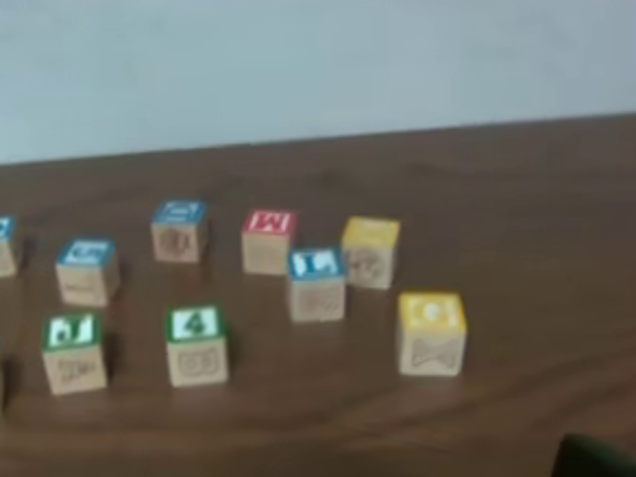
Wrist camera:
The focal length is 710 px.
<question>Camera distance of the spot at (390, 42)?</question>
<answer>About 0.60 metres.</answer>
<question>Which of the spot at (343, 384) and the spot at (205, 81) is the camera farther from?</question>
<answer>The spot at (205, 81).</answer>
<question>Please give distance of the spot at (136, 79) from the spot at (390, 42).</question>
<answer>About 0.21 metres.</answer>
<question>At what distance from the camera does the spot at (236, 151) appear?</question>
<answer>About 0.61 metres.</answer>
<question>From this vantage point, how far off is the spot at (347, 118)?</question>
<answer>About 0.63 metres.</answer>
